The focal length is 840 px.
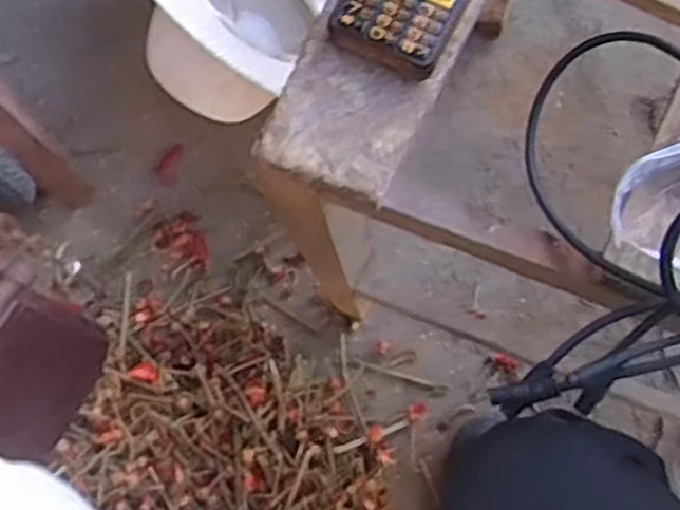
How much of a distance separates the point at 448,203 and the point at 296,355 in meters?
0.412

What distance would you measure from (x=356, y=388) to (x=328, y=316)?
0.242 ft

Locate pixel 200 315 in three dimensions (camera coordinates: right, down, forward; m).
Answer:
(-0.135, 0.057, 0.836)

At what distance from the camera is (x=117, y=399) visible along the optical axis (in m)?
0.766

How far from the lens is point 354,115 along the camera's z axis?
0.419m

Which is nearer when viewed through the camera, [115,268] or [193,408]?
[193,408]

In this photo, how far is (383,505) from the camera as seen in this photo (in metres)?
0.774

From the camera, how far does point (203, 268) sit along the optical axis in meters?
0.848

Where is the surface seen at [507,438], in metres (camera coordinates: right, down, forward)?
(0.078, 0.085, 0.395)

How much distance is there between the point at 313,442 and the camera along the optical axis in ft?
2.523

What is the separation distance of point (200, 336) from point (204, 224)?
128 millimetres

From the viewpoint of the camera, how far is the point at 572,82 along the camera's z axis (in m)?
0.861

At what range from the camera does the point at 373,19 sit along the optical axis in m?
0.406

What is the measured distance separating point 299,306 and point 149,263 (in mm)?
162

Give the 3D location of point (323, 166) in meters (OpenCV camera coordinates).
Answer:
(-0.008, -0.044, 0.414)

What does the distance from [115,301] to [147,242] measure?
66 mm

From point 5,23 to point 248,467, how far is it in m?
0.552

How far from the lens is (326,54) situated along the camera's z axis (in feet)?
1.405

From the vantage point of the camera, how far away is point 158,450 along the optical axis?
0.749m
